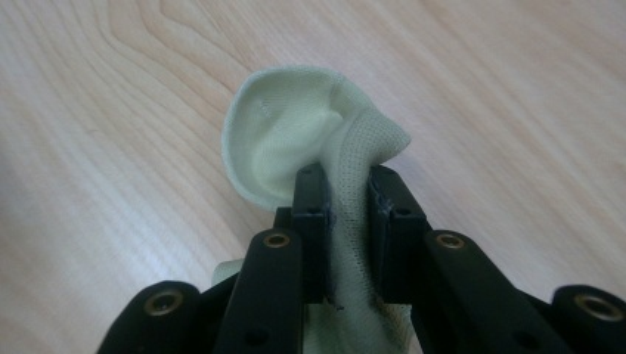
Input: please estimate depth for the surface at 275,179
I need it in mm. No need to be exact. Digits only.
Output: 100
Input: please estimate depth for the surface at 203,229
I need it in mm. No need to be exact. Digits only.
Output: 124
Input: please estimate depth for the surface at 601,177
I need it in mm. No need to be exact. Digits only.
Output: 134
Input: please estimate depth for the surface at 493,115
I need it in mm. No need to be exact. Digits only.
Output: 142
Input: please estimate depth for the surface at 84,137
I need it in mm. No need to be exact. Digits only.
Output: 134
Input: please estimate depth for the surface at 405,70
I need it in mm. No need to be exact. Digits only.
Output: 148
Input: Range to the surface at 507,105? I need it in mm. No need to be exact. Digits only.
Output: 144
